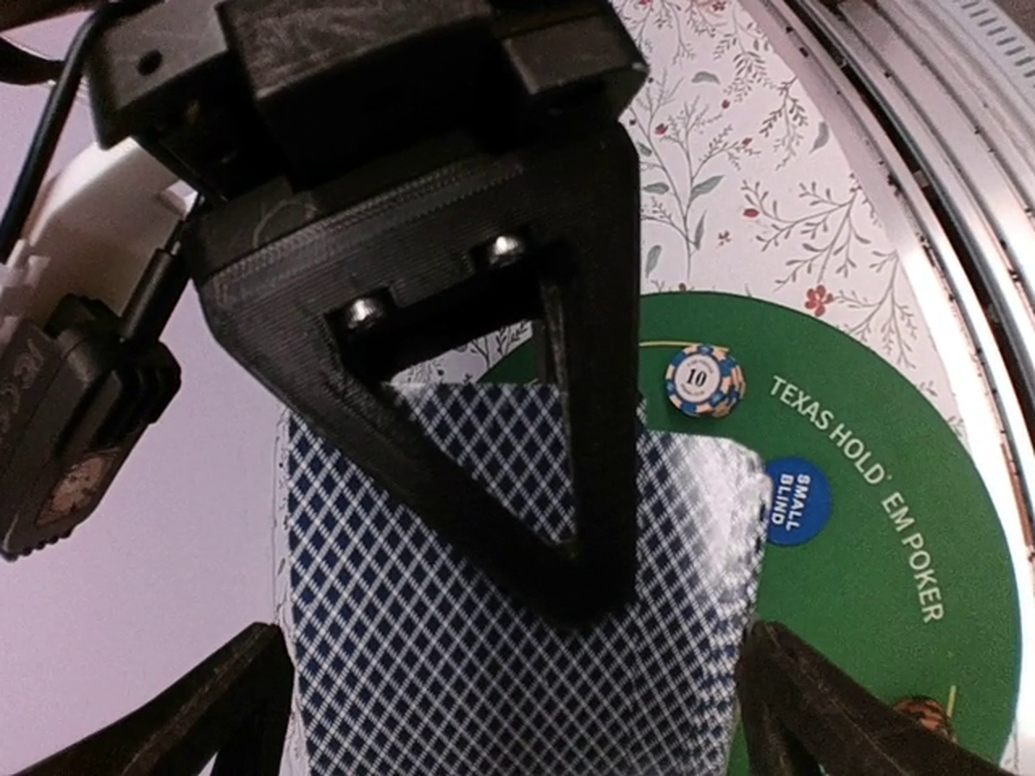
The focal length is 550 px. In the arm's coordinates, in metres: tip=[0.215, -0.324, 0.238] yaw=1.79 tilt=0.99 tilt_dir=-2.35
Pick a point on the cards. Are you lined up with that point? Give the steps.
Cards: pixel (487, 649)
Where the gripper would land if lowered vertically: (515, 660)
Error right in the image ≈ 0.000 m
Error up in the image ≈ 0.003 m
Image right, in the arm's axes = (cos(yaw), sin(yaw)) = (cos(1.79), sin(1.79)) = (-0.217, 0.976)
Image up, in the arm's axes = (-sin(yaw), cos(yaw)) = (-0.976, -0.217)
Move = error right × image right + error up × image up = 0.000 × (-0.217, 0.976) + 0.003 × (-0.976, -0.217) = (-0.003, -0.001) m
Goal = tip + move = (0.215, -0.324) + (-0.003, -0.001) = (0.212, -0.325) m
Distance to move = √((-0.003)² + (-0.001)²) = 0.003 m
Lined up (within 0.02 m)? 0.003 < 0.02, so yes
